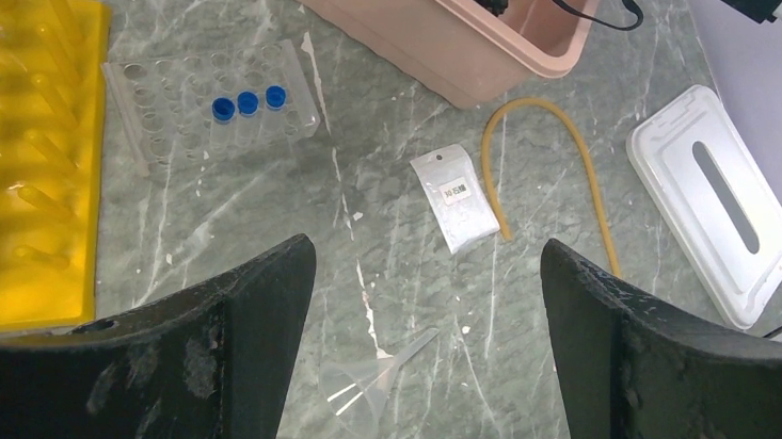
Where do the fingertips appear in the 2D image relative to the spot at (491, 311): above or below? above
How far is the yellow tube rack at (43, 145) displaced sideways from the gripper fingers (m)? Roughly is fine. 0.23 metres left
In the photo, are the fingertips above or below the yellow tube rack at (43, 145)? below
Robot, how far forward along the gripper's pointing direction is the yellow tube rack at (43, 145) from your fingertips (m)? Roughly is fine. 0.10 metres
